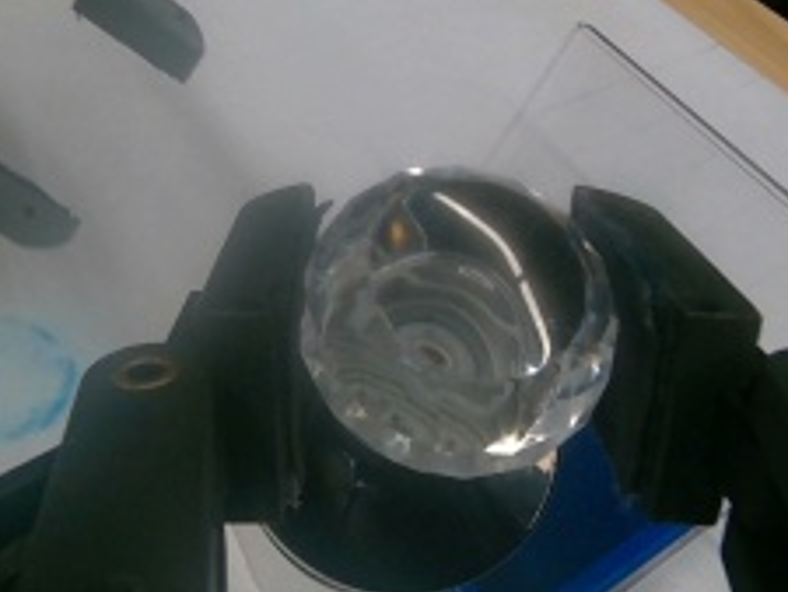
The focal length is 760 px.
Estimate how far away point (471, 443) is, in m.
0.084
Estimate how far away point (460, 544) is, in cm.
9.6
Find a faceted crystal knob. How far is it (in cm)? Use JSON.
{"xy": [457, 334], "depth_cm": 8.8}
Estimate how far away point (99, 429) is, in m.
0.063
